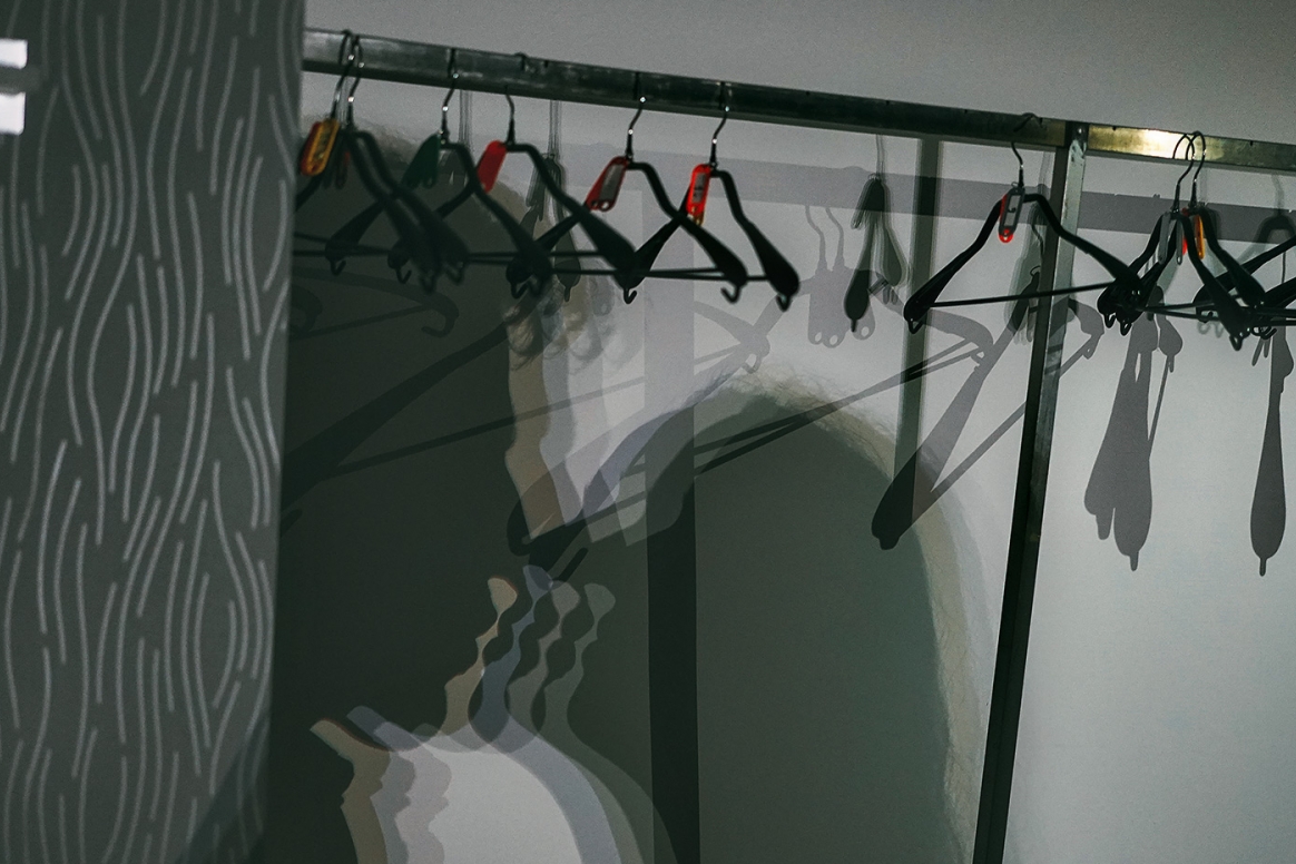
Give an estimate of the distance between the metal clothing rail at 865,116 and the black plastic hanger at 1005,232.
0.9 ft

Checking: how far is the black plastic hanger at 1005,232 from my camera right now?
7.0 ft

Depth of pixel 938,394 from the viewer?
7.2 ft

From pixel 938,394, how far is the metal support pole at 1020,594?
1.1 ft

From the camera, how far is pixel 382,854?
6.6 ft

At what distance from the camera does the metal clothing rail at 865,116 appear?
6.6 ft

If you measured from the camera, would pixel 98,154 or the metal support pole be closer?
Pixel 98,154

